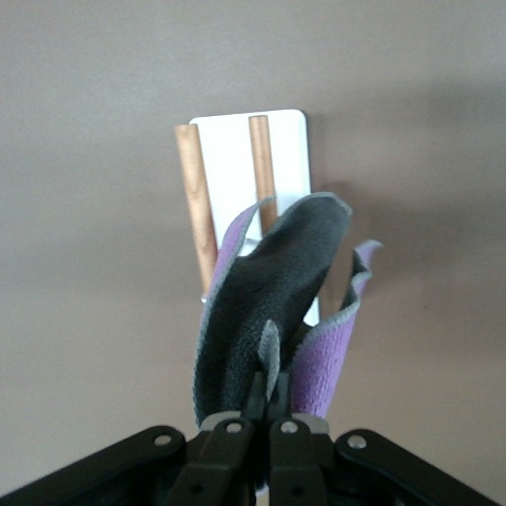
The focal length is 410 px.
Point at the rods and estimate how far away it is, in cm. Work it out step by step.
Location: (195, 195)
Endpoints: (185, 124), (210, 277)
Size in the image = sqrt((210 - 185)**2 + (277 - 124)**2) = 155 px
Real size ~ 10.2 cm
Depth = focal length * real size / size in the image = 410 * 10.2 / 155 = 27.0 cm
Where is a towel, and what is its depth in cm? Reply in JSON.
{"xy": [272, 285], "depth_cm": 19.0}
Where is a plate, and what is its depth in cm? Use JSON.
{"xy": [289, 147], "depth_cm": 36.7}
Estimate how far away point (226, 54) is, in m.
0.351
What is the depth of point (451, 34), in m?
0.333
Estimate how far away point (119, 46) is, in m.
0.354
